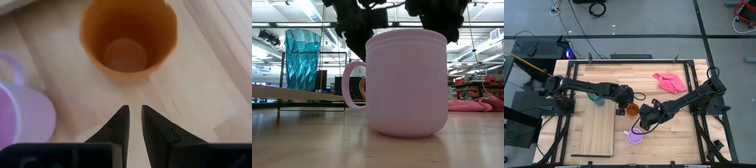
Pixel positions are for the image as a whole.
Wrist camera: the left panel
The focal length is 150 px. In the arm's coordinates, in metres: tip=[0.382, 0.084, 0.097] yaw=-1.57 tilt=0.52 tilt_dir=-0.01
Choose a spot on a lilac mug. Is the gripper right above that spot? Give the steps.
Lilac mug: pixel (7, 112)
Spot straight below the gripper: (129, 110)
Error right in the image ≈ -0.166 m
Error up in the image ≈ -0.003 m
Image right, in the arm's axes = (cos(yaw), sin(yaw)) = (cos(-1.57), sin(-1.57)) = (0.001, -1.000)
Image up, in the arm's axes = (-sin(yaw), cos(yaw)) = (1.000, 0.001)
Move = error right × image right + error up × image up = -0.166 × (0.001, -1.000) + (-0.003) × (1.000, 0.001) = (-0.003, 0.166) m
New position = tip + move = (0.382, 0.084) + (-0.003, 0.166) = (0.379, 0.250) m
Length of the move = √((-0.003)² + 0.166²) = 0.166 m
Lined up (within 0.02 m)? 0.166 ≥ 0.02, so no
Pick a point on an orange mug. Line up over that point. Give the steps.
Orange mug: pixel (129, 40)
Spot straight below the gripper: (129, 110)
Error right in the image ≈ -0.001 m
Error up in the image ≈ 0.105 m
Image right, in the arm's axes = (cos(yaw), sin(yaw)) = (cos(-1.57), sin(-1.57)) = (0.001, -1.000)
Image up, in the arm's axes = (-sin(yaw), cos(yaw)) = (1.000, 0.001)
Move = error right × image right + error up × image up = -0.001 × (0.001, -1.000) + 0.105 × (1.000, 0.001) = (0.105, 0.001) m
New position = tip + move = (0.382, 0.084) + (0.105, 0.001) = (0.487, 0.085) m
Length of the move = √(0.105² + 0.001²) = 0.105 m
Lined up already (within 0.02 m)? 0.105 ≥ 0.02, so no
